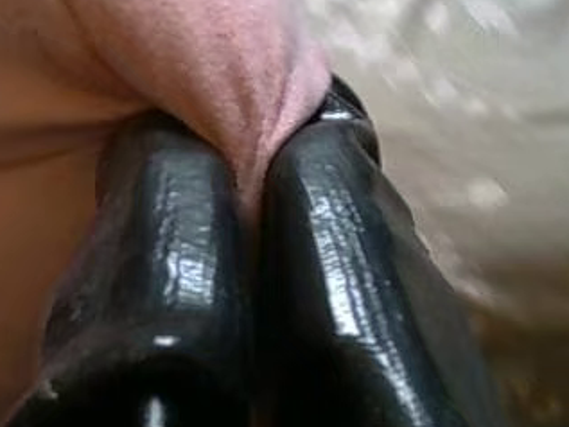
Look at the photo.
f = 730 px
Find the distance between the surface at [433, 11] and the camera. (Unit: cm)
It's about 52.2 centimetres away.
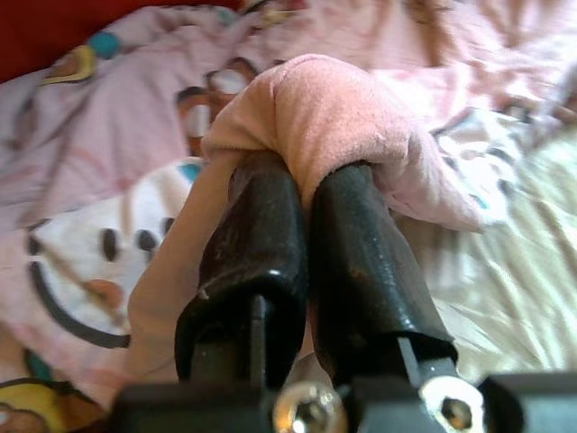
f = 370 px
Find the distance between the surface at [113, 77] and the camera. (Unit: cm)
It's about 39.0 centimetres away.
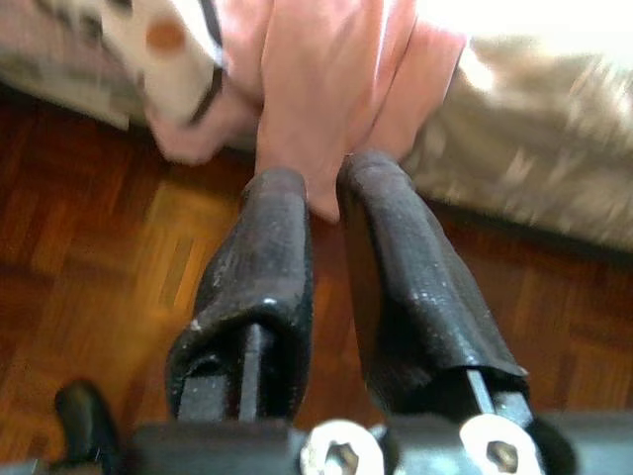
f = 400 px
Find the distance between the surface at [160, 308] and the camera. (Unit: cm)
It's about 69.2 centimetres away.
